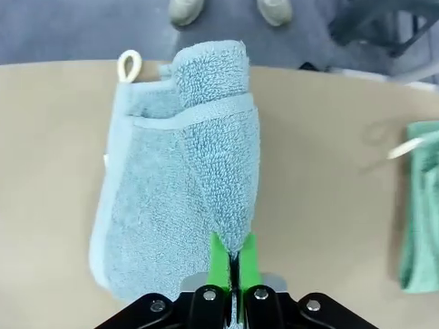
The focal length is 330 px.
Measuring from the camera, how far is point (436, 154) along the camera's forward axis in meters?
0.261

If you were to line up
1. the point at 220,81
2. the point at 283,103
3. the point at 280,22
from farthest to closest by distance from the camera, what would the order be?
the point at 280,22
the point at 283,103
the point at 220,81

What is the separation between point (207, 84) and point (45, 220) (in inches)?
9.41

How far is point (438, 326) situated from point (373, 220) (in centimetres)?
17.4

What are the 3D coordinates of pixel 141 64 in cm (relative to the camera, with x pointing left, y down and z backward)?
(7.0, -8.9, -28.1)

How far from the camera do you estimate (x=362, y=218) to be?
0.930 feet

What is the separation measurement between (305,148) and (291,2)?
1076 millimetres

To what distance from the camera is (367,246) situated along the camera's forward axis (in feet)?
0.933

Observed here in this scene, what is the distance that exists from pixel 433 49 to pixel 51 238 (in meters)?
1.502

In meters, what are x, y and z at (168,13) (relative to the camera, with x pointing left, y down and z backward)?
(0.192, -0.567, -1.134)

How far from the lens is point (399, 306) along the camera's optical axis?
0.287 metres

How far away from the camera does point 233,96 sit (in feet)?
0.432

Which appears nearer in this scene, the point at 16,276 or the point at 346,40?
the point at 16,276

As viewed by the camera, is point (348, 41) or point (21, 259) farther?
point (348, 41)

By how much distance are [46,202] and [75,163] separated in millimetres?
49

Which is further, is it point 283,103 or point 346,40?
point 346,40

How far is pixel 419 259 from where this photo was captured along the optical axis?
26.1 centimetres

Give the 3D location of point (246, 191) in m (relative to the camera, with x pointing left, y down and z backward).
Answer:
(-0.011, 0.011, -0.134)

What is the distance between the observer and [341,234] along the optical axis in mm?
284

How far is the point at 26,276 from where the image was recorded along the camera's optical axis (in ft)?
0.938

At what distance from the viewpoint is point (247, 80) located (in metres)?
0.136

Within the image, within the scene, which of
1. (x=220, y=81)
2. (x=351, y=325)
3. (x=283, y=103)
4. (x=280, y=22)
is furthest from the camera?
(x=280, y=22)

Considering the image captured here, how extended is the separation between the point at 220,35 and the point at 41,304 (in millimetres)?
1082
